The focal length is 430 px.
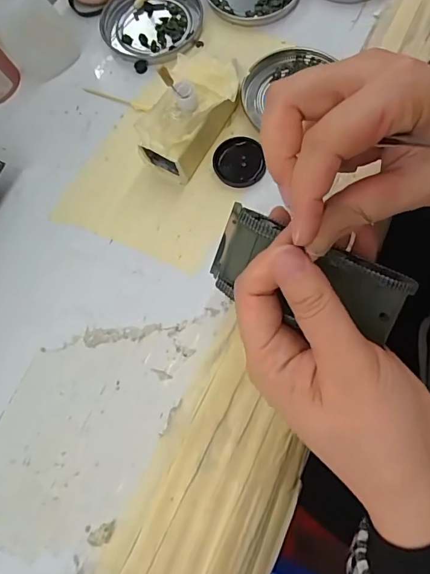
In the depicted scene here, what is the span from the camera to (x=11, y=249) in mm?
298

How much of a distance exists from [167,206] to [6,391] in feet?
0.460

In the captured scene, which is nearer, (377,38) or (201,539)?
(201,539)

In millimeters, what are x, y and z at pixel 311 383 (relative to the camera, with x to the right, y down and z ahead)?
(42, 38, 189)

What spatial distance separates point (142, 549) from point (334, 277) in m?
0.163

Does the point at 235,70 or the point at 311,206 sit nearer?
the point at 311,206

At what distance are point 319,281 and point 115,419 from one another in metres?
0.150

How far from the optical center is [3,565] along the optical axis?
0.865 ft

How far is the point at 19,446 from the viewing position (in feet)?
0.898

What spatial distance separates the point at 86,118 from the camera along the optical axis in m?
0.312

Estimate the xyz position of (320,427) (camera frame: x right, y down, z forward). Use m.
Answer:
(0.044, 0.054, 0.186)

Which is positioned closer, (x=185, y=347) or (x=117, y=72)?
(x=185, y=347)

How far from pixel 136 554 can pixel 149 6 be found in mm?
363

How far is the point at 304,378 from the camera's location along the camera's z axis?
0.192 m

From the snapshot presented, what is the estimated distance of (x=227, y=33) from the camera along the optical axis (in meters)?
0.310

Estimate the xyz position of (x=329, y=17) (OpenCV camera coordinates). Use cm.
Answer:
(9.1, -21.6, 30.0)

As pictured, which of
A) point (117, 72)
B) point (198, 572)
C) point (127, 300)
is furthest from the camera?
point (117, 72)

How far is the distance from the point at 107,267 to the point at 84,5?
22.2 cm

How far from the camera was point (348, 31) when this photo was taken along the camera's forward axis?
295 mm

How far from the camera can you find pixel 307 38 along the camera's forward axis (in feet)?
0.980

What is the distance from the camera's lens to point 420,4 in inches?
11.11

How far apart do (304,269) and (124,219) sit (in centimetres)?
15.2

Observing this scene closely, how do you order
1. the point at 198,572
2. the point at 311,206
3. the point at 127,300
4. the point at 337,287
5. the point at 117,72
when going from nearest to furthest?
the point at 311,206, the point at 337,287, the point at 198,572, the point at 127,300, the point at 117,72
